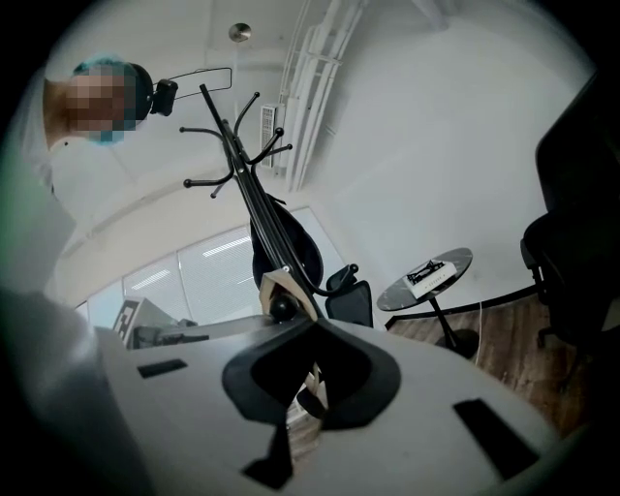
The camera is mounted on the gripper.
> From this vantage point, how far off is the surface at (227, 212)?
Around 1.99 metres.
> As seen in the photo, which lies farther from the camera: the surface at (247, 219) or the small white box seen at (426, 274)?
The surface at (247, 219).
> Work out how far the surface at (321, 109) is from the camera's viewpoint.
Around 1.41 metres.
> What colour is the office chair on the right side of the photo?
Black
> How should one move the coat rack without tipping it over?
Grip the central pole and keep it upright.
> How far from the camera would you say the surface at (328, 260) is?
Around 2.15 metres.
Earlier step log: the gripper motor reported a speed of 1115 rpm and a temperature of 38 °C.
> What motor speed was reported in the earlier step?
1115 rpm
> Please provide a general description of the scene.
The photo shows an indoor room with pale walls, exposed pipes overhead and a wood-look floor, seen through a wide-angle lens. A black coat rack stands near the centre, with a small round table and a dark office chair to the right. A person with a blurred face and a light blue head covering is at the upper left, and a pale surface with black gripper parts fills the foreground.
